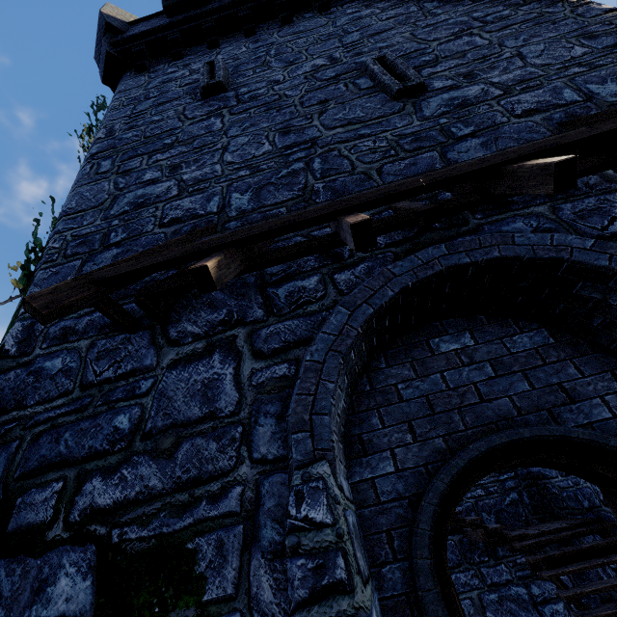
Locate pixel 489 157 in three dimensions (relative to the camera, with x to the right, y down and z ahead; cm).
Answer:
(140, -117, 239)

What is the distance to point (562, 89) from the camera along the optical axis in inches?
156

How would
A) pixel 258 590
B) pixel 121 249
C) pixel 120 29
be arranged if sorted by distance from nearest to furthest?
pixel 258 590, pixel 121 249, pixel 120 29

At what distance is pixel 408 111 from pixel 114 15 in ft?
34.7

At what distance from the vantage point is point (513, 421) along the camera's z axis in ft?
9.00

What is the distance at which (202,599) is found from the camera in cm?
182

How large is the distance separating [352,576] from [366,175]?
374cm

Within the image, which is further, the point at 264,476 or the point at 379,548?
the point at 379,548

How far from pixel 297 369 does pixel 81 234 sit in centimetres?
388

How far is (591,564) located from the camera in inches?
203

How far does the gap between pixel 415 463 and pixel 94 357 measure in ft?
10.4

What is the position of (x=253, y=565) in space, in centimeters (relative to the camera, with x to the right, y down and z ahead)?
(-33, 155, 186)

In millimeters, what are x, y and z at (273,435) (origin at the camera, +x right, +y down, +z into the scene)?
(-258, 929, 2262)

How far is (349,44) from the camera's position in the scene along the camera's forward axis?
20.7 feet

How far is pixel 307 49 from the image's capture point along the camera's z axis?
21.8ft

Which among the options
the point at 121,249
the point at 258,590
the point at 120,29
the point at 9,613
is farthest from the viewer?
the point at 120,29

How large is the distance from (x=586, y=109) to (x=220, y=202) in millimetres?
4563

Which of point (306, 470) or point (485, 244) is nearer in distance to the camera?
point (306, 470)

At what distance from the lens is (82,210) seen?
15.4 ft

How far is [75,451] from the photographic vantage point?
250 centimetres

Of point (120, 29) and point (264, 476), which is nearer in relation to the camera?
point (264, 476)

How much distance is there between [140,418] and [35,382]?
1.35 meters

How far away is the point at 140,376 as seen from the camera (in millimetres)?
2783
